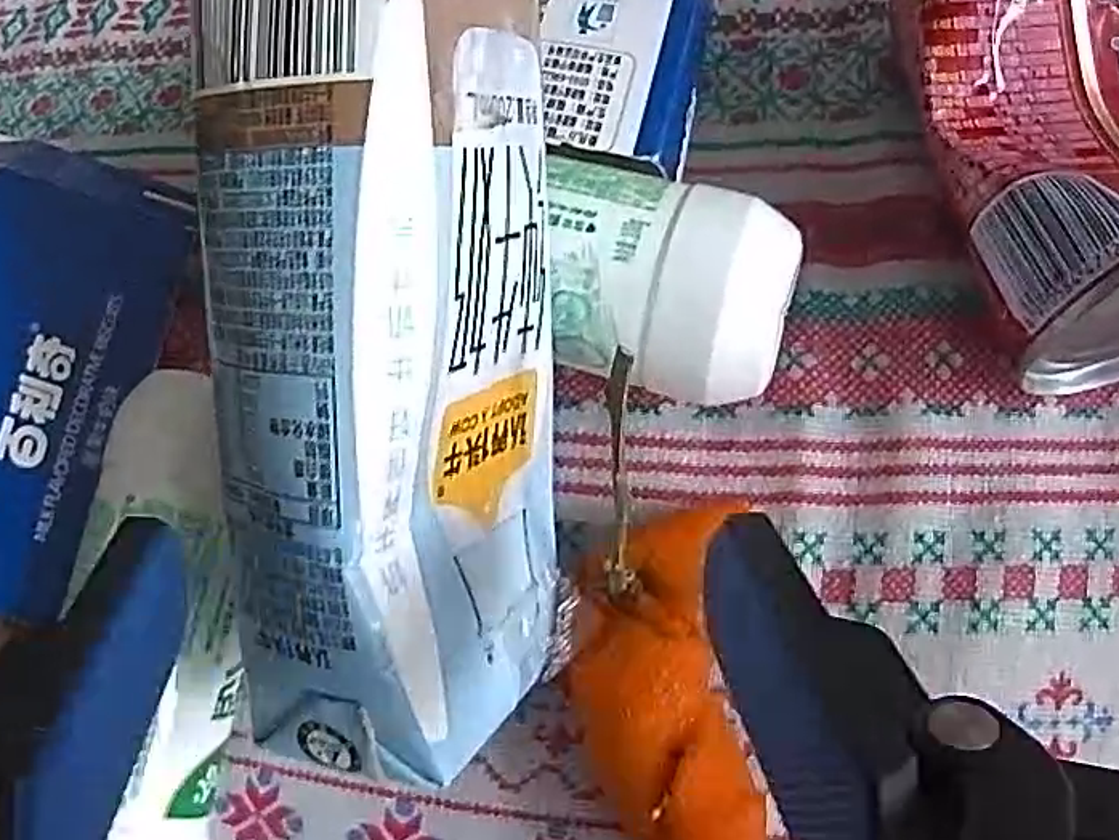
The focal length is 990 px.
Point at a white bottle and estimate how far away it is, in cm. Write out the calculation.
Location: (667, 271)
Endpoints: (636, 380), (681, 183)
Size in pixels = sqrt((681 - 636)^2 + (380 - 183)^2) = 202 px
Real size ≈ 3.3 cm
Distance = focal length * real size / size in pixels = 990 * 3.3 / 202 = 16.2 cm
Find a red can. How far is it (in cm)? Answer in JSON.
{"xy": [1095, 191], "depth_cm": 12.9}
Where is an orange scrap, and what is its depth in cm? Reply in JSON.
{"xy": [642, 683], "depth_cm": 14.6}
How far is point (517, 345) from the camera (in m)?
0.132
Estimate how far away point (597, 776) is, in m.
0.147
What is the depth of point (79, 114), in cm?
25.1
